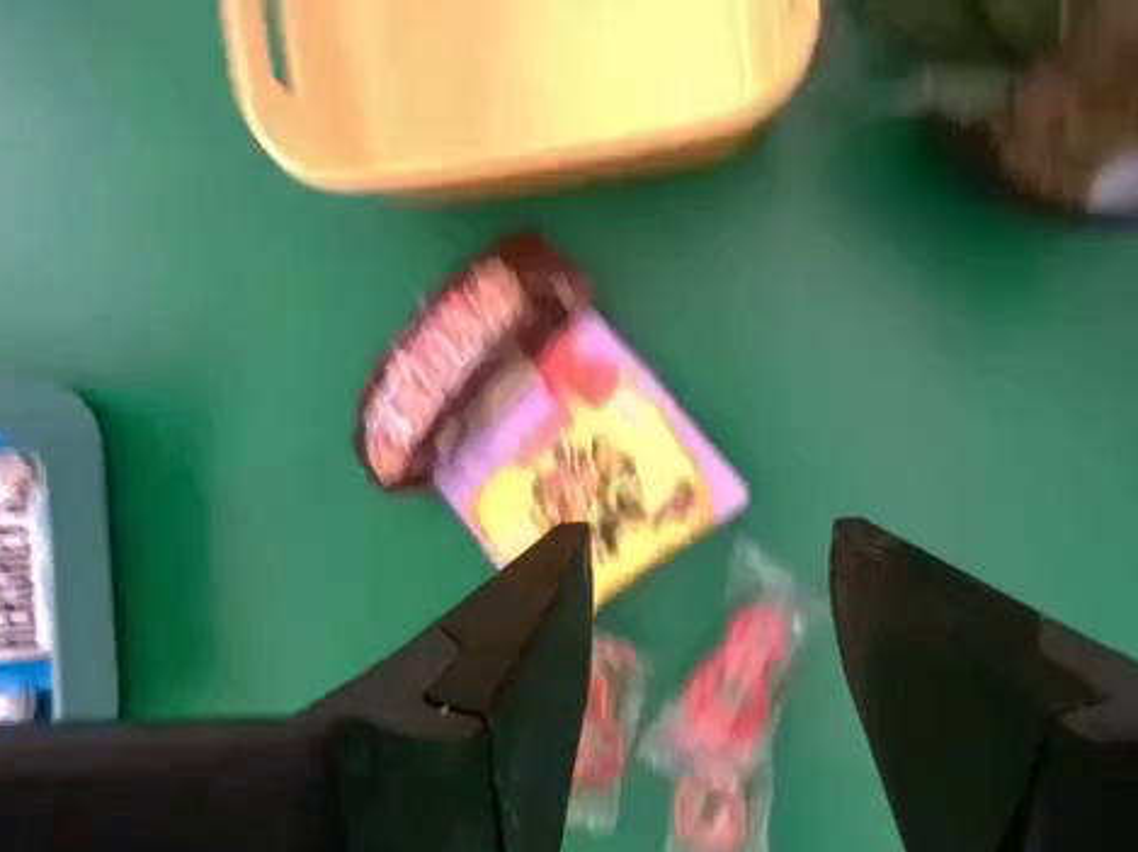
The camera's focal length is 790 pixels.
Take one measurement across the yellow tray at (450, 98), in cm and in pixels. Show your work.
Physical size ≈ 14.6 cm
Edges: (239, 99), (787, 99)
Apparent size = 787 - 239 = 548 px
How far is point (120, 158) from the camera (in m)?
0.28
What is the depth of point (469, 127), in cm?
26.0
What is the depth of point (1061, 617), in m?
0.25
